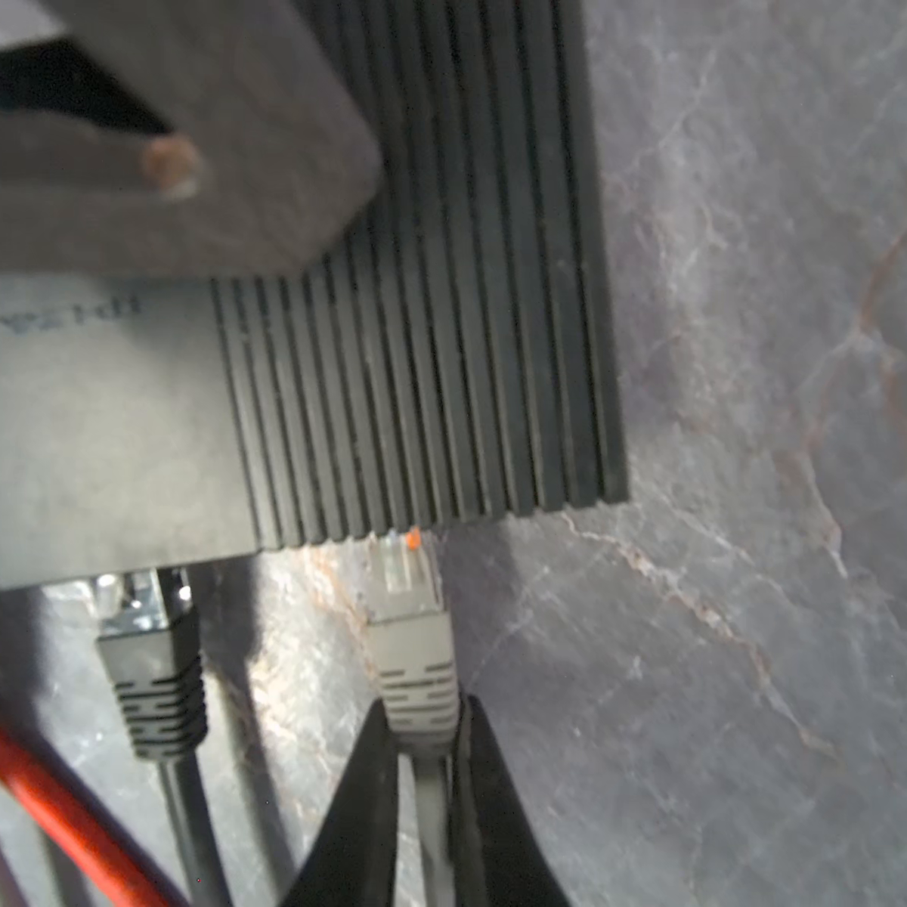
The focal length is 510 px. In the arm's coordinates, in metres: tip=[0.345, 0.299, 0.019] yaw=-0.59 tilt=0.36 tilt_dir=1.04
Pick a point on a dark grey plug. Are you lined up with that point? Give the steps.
Dark grey plug: at (158, 675)
Where the gripper would land: (415, 705)
Offset right in the image ~ -0.043 m
Offset up in the image ~ 0.014 m
Image right, in the arm's axes = (cos(yaw), sin(yaw)) = (cos(-0.59), sin(-0.59)) = (0.831, -0.556)
Image up, in the arm's axes = (-sin(yaw), cos(yaw)) = (0.556, 0.831)
Move = offset right * image right + offset up * image up = -0.043 * (0.831, -0.556) + 0.014 * (0.556, 0.831) = (-0.028, 0.036) m
Target = tip + move = (0.345, 0.299) + (-0.028, 0.036) = (0.317, 0.335) m
Distance to move = sqrt((-0.028)**2 + 0.036**2) = 0.046 m
Lined up (within 0.02 m)? 0.046 >= 0.02, so no
